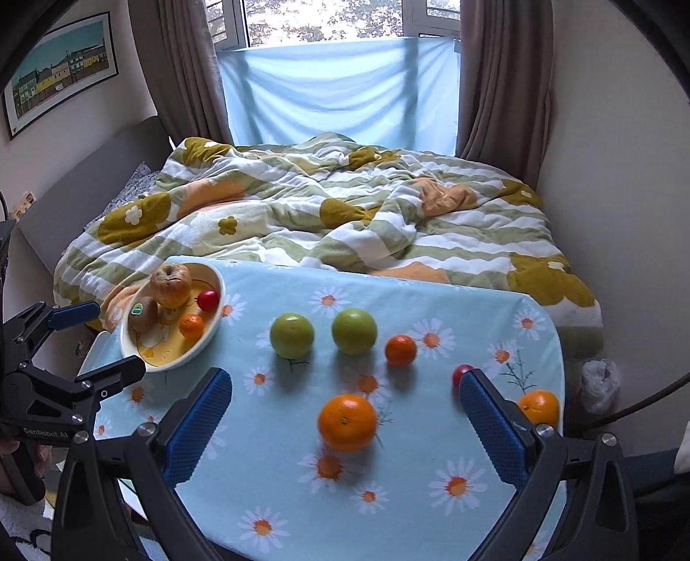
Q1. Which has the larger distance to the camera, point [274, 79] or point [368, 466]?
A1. point [274, 79]

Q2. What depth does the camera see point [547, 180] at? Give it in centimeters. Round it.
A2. 93

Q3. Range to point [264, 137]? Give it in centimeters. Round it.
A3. 145

